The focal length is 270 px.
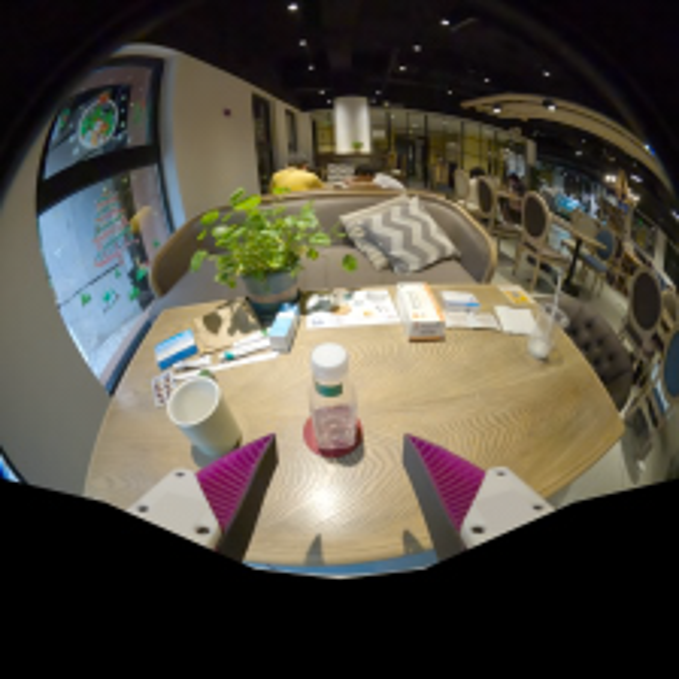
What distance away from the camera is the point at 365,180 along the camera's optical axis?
2.506 meters

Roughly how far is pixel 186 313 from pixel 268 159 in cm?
416.8

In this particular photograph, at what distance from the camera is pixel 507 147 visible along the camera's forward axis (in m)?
4.110

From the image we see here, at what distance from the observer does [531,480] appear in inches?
10.73

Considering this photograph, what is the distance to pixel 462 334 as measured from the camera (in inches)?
21.42

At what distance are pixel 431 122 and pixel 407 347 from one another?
6488mm

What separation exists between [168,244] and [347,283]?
1.005m

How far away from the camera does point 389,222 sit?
1.271m

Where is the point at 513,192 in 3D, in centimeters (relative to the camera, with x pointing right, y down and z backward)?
(264.3, -222.3, -288.7)

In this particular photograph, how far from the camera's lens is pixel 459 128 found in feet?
13.708

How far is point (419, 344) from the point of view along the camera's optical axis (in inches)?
20.78

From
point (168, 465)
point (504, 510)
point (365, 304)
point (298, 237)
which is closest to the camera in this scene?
point (504, 510)

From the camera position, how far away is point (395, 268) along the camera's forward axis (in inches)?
50.07

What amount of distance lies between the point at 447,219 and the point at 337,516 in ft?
4.943

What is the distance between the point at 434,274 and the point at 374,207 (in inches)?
20.70

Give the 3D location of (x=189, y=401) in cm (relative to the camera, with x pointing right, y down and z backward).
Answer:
(-22.4, 9.4, -34.1)

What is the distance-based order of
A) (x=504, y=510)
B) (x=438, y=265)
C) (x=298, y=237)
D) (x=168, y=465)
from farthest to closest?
(x=438, y=265), (x=298, y=237), (x=168, y=465), (x=504, y=510)

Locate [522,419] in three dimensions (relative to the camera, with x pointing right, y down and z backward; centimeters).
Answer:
(31.6, 14.0, -36.1)

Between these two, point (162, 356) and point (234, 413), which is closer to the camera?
point (234, 413)

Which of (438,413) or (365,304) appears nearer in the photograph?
(438,413)

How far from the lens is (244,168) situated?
2.452 metres

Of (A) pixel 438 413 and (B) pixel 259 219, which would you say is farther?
(B) pixel 259 219

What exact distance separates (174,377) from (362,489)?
42.4cm
